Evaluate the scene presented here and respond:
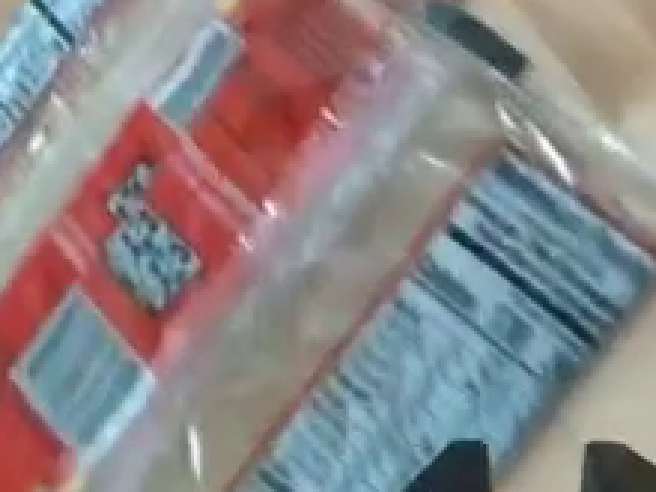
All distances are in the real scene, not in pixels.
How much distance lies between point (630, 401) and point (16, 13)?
0.643ft

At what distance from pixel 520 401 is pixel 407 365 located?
24 mm

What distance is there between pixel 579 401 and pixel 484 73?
0.070 m

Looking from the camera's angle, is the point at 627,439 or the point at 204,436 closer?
the point at 627,439

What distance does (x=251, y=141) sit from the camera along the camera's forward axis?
0.717ft

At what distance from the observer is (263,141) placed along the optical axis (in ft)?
0.712

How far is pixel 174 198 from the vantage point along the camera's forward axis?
22.7cm

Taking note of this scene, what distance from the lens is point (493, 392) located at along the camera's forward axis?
18.5cm

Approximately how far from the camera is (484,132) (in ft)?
0.659

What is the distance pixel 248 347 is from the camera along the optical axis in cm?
20.6

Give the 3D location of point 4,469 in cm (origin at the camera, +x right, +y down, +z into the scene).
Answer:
(-7.3, 5.2, 23.0)

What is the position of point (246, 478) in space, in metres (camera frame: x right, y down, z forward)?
(-0.016, 0.048, 0.201)

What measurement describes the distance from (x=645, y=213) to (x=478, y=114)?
0.133ft

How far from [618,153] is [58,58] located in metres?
0.149

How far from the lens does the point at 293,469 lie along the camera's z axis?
0.197 metres

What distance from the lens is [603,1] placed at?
0.659ft

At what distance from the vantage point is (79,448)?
8.71 inches

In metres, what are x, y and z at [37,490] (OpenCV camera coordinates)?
(-0.065, 0.055, 0.225)

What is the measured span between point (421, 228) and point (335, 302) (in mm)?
23
